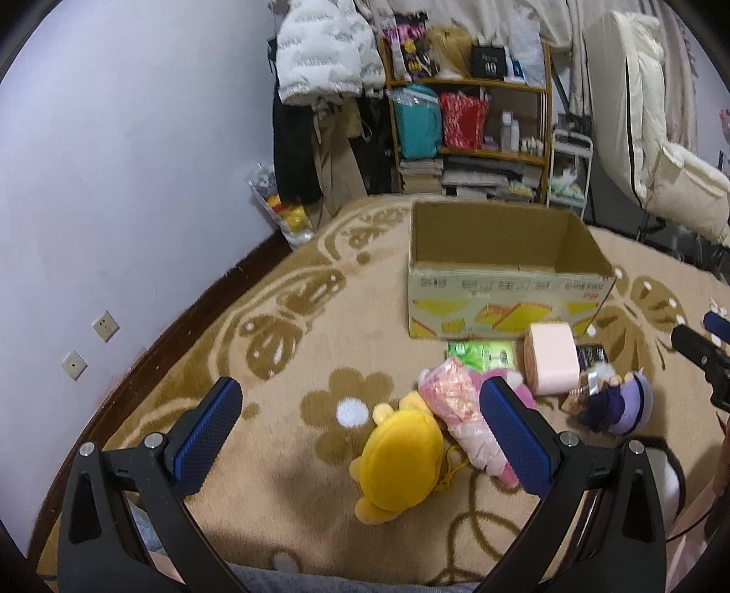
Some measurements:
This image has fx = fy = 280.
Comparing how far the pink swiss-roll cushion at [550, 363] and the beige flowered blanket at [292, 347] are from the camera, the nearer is the pink swiss-roll cushion.
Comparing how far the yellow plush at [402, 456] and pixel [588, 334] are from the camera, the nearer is the yellow plush at [402, 456].
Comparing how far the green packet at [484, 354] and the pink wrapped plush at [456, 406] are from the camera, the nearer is the pink wrapped plush.
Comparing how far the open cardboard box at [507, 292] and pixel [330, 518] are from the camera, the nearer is pixel [330, 518].
